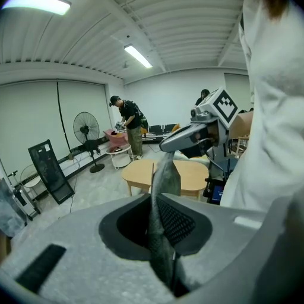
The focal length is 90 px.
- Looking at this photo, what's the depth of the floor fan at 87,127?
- I'd estimate 181 centimeters.
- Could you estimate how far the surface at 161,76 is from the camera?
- Somewhere near 289 centimeters.
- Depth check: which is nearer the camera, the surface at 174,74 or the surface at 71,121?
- The surface at 71,121, I think.
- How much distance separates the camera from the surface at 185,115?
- Roughly 319 centimeters.
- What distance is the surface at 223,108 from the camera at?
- Roughly 13 centimeters from the viewpoint.
